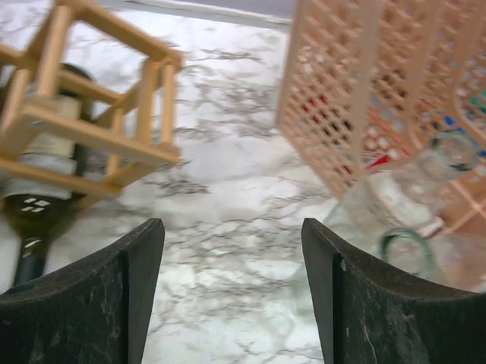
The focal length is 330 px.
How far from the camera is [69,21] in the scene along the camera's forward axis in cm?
27.2

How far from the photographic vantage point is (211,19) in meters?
0.593

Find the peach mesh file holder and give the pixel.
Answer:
(347,98)

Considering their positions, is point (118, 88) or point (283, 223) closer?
point (283, 223)

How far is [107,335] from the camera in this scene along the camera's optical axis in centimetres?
8.8

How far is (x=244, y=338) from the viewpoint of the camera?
386 mm

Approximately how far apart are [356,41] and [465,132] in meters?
0.240

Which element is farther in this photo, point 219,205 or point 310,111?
point 219,205

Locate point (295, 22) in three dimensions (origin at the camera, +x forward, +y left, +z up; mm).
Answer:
(329, -53, 160)

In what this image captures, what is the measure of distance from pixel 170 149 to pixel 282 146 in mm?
225

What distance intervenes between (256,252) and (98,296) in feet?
1.156

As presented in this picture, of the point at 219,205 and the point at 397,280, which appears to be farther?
the point at 219,205

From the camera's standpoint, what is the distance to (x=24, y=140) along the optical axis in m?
0.267

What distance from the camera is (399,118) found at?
0.388m

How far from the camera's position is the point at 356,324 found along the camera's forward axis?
8.0 cm

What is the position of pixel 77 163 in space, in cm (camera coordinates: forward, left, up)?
(38.0, 19.0, 2.1)

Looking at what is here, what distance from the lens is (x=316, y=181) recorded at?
46.6 centimetres

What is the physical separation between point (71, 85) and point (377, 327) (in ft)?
1.328
